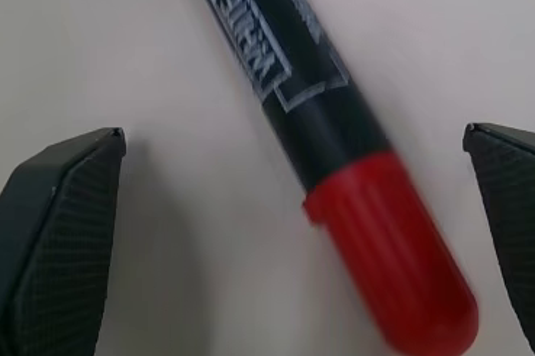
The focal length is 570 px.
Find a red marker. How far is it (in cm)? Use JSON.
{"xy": [305, 87], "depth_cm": 11.0}
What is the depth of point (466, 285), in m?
0.099
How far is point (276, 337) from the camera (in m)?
0.105
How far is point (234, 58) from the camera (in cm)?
12.6
